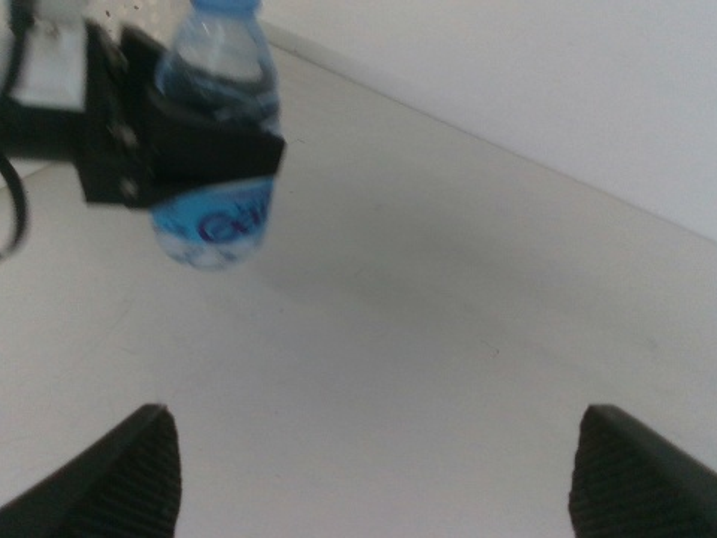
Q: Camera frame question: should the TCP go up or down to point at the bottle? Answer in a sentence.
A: Head up to aim at the bottle.
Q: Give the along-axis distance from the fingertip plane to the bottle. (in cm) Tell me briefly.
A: 20.7 centimetres ahead.
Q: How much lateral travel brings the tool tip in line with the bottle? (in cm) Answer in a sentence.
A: That's 6.3 centimetres left.
